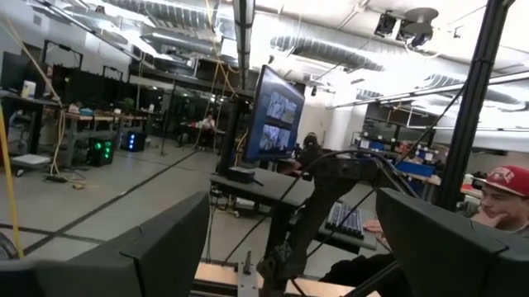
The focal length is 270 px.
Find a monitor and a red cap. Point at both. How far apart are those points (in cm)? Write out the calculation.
Monitor: pixel (277, 124), depth ≈ 139.2 cm
Red cap: pixel (514, 178), depth ≈ 105.7 cm
Difference across the image ≈ 96.9 cm
Depth difference = 139.2 − 105.7 = 33.5 cm
Distance = √(difference across the image² + depth difference²) = √(96.9² + 33.5²) = 102.5 cm
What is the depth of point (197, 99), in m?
6.167
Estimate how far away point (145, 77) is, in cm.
607.5
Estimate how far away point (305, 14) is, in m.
3.954
